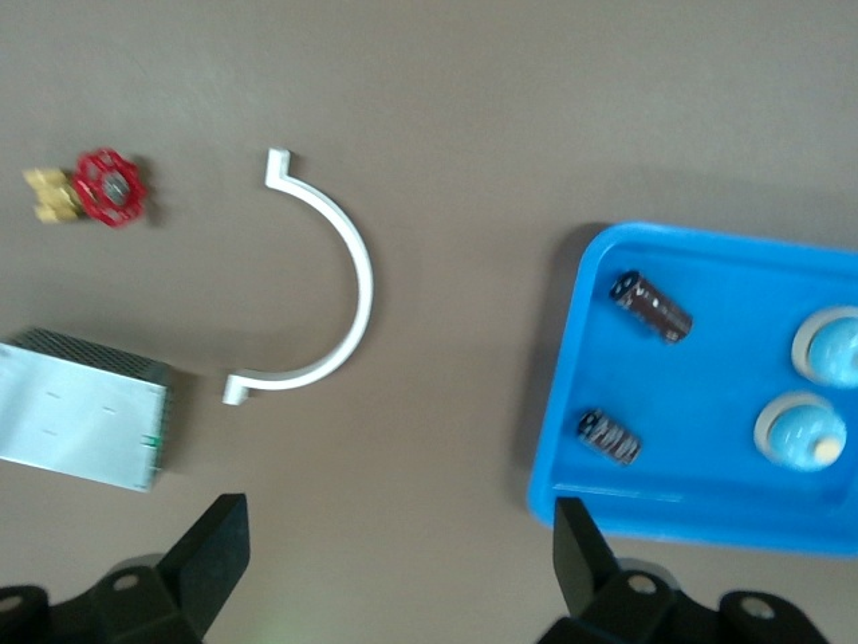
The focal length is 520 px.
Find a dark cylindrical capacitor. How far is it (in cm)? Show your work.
Position in the image: (636, 294)
Edges: (618, 280), (685, 336)
Apparent span = sqrt((685 - 618)^2 + (336 - 280)^2) = 87 px
Real span ≈ 6.7 cm
Distance = focal length * real span / apparent span = 520 * 6.7 / 87 = 40.0 cm
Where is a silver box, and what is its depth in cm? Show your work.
Position in the image: (85, 405)
Edges: (63, 473), (93, 344)
Apparent span = sqrt((93 - 63)^2 + (473 - 344)^2) = 132 px
Real span ≈ 10.4 cm
Distance = focal length * real span / apparent span = 520 * 10.4 / 132 = 41.0 cm
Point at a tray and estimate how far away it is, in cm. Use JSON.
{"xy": [699, 483], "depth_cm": 47.0}
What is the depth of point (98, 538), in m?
0.469
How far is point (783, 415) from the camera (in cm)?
43.6
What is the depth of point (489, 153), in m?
0.381
